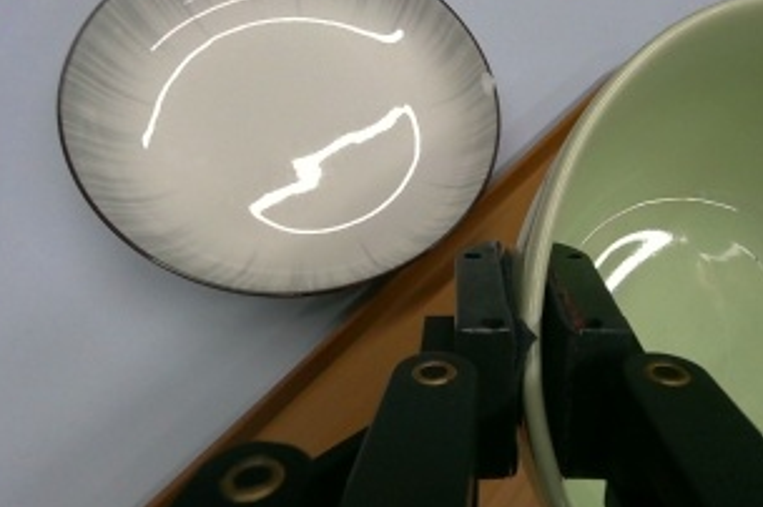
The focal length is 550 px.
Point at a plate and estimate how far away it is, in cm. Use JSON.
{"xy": [272, 121], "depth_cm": 25.7}
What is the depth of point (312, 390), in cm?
22.4
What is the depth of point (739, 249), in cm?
16.5
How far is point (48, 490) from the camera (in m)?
0.197
